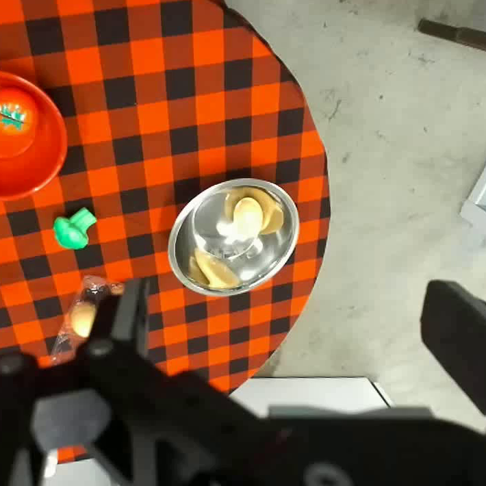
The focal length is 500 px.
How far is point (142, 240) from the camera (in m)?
0.78
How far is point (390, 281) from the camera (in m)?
2.10
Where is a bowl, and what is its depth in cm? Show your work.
Location: (257, 262)
Endpoints: (171, 268), (295, 206)
Size in the image = sqrt((295 - 171)^2 + (268 - 206)^2) = 139 px
Real size ≈ 20.8 cm
Distance from the camera = focal length * real size / size in the image = 500 * 20.8 / 139 = 74.8 cm
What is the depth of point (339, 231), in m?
1.88
